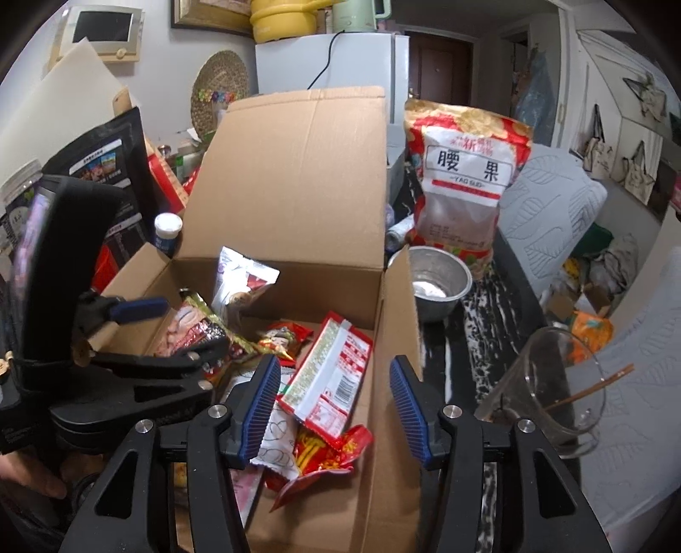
The estimated distance from the large cashew bag at pixel [464, 182] to the white-capped bottle at pixel [167, 231] is 344 millimetres.
The estimated distance from the metal bowl at pixel [434, 280] to the silver packet at pixel [238, 276] is 239 millimetres.
The estimated distance from the open cardboard box at pixel [298, 272] to the red foil packet at pixel [324, 460] is 166 millimetres.
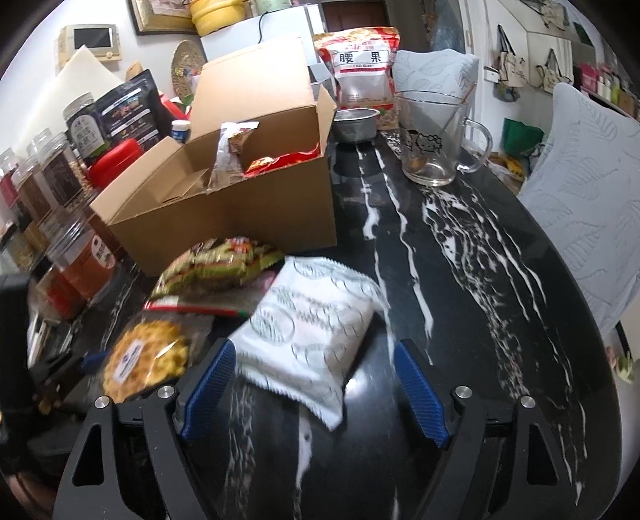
The estimated distance from the spot at pixel [431, 174] to the white printed packet at pixel [308, 340] is 246 millimetres.
The estimated distance from the spot at pixel [215, 293] to the spot at pixel [291, 192] is 100 millimetres.
The estimated distance from the spot at pixel [493, 103] to the spot at pixel [150, 101] is 2152 millimetres.
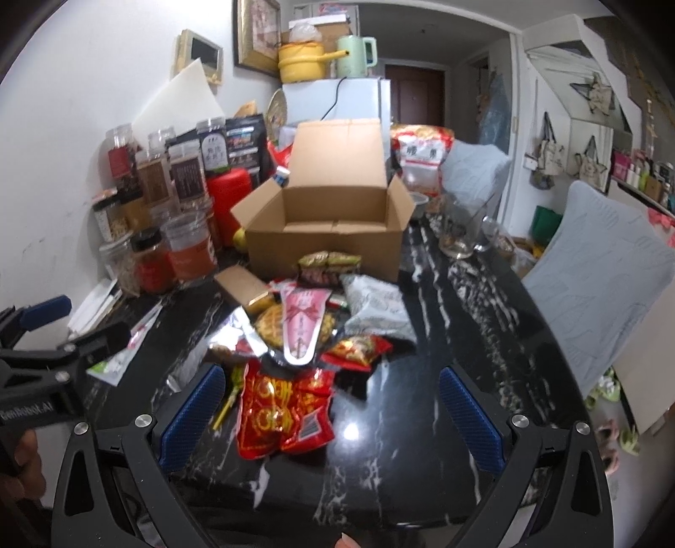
The estimated distance from the spot at pixel [414, 72] to the cashew bag at pixel [422, 159] is 3675 millimetres.
The estimated distance from the black marble table at pixel [422, 380] to the white pouch at pixel [373, 307] is 96 millimetres.
The estimated distance from the pink packet at pixel [304, 325] to the spot at pixel [541, 226] is 2345 millimetres.
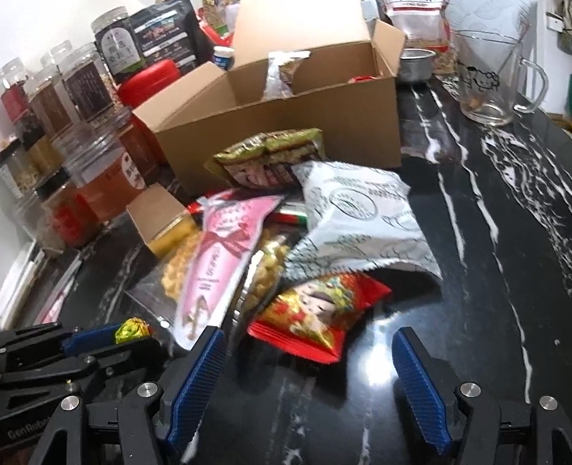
The estimated distance from the pink-and-white label at pixel [216, 260] to the white patterned pouch at pixel [358, 222] is 85 millimetres.
The estimated distance from the spot at pixel [286, 105] to the open brown corrugated cardboard box at pixel [277, 118] is 15 millimetres.
The estimated distance from the spot at pixel [74, 296] to the spot at pixel [101, 252] is 66 millimetres.
